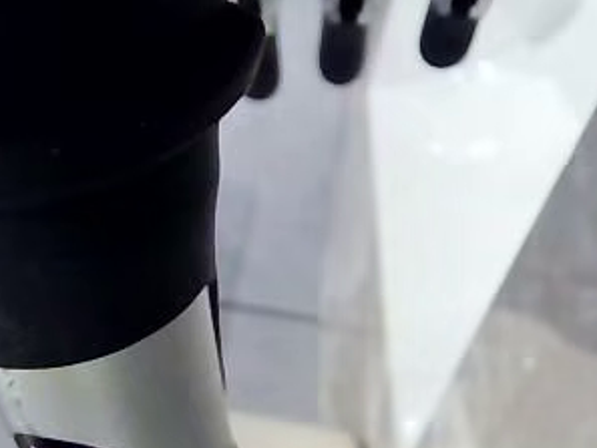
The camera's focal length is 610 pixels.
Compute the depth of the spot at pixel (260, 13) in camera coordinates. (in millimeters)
136 mm or so.
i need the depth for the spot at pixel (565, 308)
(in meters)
About 0.160 m from the camera.
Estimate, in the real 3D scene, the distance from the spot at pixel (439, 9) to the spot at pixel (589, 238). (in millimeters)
The distance is about 70 mm.
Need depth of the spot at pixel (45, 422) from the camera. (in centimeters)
I'd say 7.1 cm.
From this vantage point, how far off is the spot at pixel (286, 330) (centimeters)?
It's about 80.1 cm away.
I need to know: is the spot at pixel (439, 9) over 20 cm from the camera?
No
